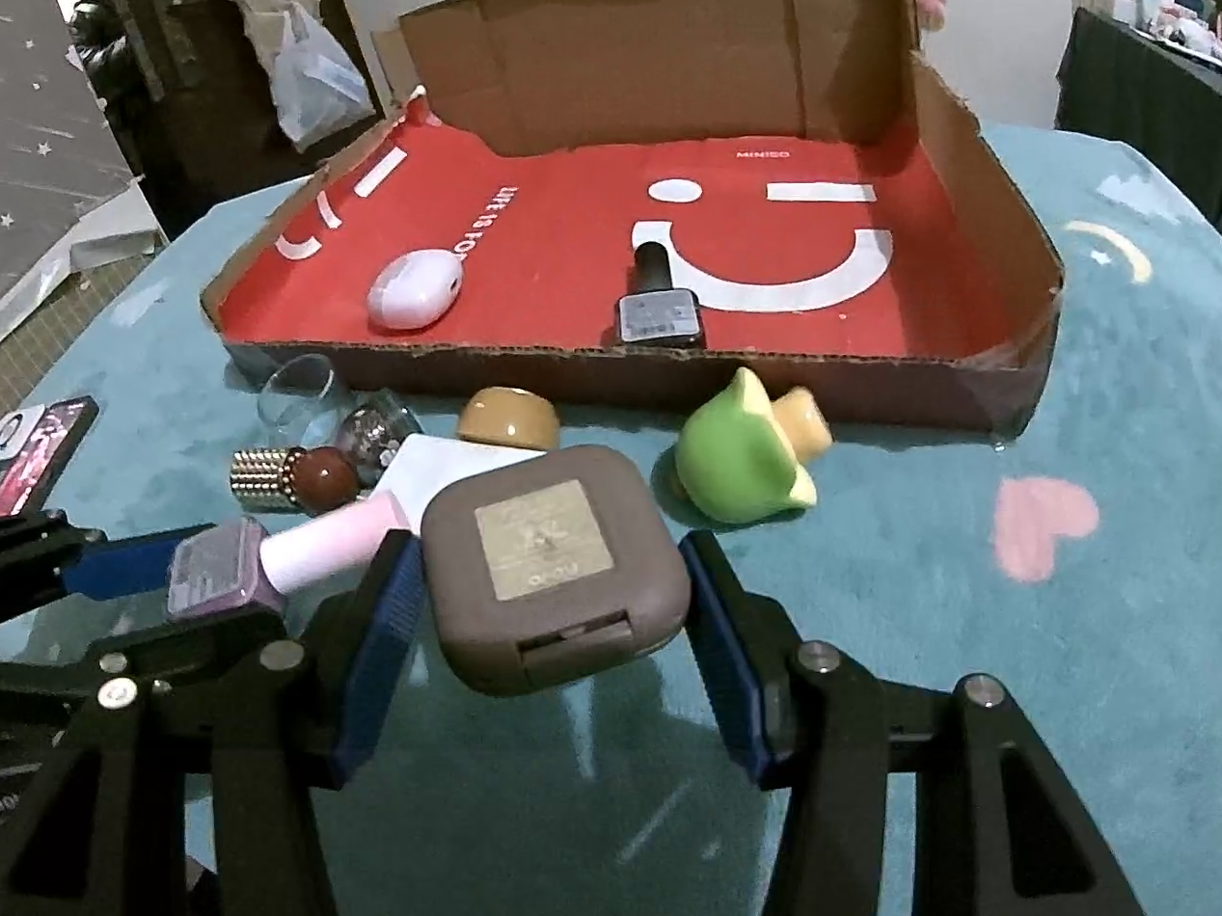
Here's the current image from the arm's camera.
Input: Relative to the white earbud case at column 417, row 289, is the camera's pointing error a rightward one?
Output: Yes.
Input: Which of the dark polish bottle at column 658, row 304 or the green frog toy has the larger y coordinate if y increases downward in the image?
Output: The green frog toy.
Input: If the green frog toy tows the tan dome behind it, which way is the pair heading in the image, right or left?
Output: Right.
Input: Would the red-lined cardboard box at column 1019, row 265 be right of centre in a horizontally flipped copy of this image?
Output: No.
